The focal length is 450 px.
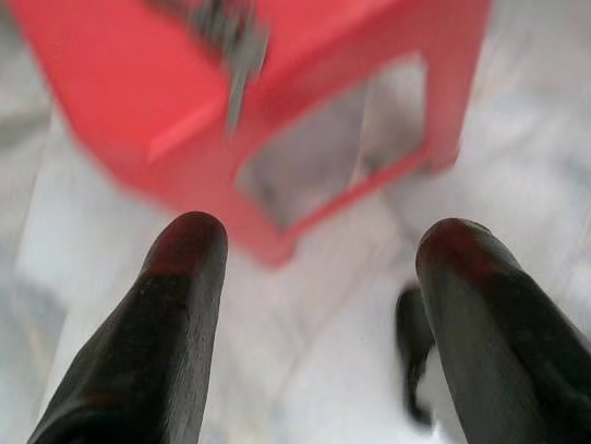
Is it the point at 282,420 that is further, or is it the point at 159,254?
the point at 282,420

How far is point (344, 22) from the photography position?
0.743 feet

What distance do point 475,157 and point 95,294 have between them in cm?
63.6

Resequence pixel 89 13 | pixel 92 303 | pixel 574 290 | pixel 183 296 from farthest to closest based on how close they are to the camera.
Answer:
pixel 92 303, pixel 574 290, pixel 89 13, pixel 183 296

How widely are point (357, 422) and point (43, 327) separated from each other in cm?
54.0

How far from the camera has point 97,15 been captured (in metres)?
0.255

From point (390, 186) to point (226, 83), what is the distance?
461 millimetres

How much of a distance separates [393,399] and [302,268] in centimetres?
22.6

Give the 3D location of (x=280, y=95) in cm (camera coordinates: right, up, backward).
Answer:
(-0.8, 6.8, -23.9)

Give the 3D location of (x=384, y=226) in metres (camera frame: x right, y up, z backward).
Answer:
(0.130, -0.007, -0.654)

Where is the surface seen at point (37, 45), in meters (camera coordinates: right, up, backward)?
(-0.153, 0.105, -0.263)

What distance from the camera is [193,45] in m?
0.239

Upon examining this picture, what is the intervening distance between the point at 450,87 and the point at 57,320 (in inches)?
27.70

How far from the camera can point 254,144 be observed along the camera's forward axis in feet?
0.892

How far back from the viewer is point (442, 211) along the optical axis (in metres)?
0.645

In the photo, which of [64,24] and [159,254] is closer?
[159,254]

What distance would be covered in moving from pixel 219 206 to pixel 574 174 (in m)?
0.533

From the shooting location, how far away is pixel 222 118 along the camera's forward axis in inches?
9.33

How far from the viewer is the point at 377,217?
2.155 ft

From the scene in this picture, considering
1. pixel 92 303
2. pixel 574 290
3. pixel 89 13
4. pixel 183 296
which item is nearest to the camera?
pixel 183 296

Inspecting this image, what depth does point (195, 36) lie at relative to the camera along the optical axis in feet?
0.781

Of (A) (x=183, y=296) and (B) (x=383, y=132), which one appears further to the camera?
(B) (x=383, y=132)

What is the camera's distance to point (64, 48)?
0.259 m
